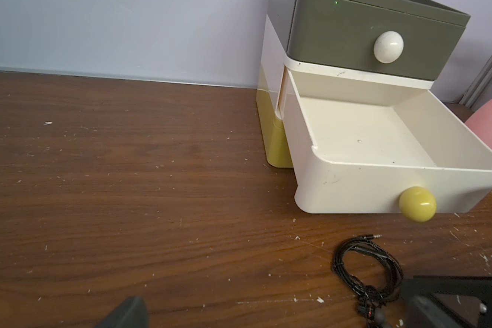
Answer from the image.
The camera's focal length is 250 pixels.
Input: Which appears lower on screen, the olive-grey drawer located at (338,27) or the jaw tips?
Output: the jaw tips
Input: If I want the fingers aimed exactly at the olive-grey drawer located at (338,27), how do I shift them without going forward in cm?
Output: right: 5.7 cm and up: 8.6 cm
